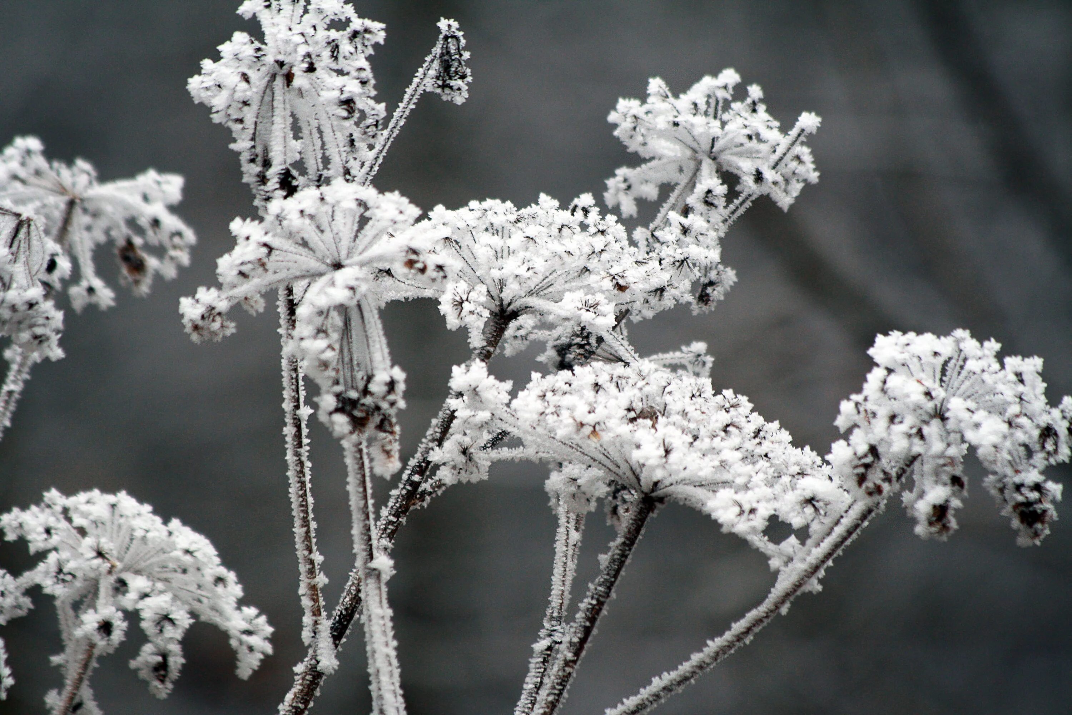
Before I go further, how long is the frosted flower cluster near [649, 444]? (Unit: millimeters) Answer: 64 millimeters
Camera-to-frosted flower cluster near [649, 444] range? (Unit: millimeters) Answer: 148 millimeters
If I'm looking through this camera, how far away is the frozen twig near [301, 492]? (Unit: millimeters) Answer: 165 millimeters
